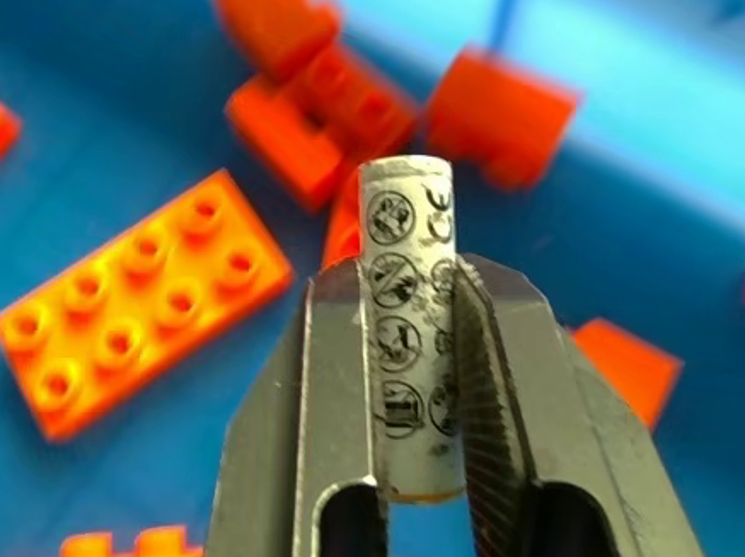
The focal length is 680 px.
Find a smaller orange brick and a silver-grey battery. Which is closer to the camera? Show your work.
Smaller orange brick: pixel (643, 373), depth ≈ 14.1 cm
Silver-grey battery: pixel (410, 225), depth ≈ 9.6 cm
Comparison: 9.6 < 14.1
Answer: silver-grey battery
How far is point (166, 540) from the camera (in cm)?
13.9
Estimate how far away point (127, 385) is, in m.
0.151
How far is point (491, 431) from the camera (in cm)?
6.8
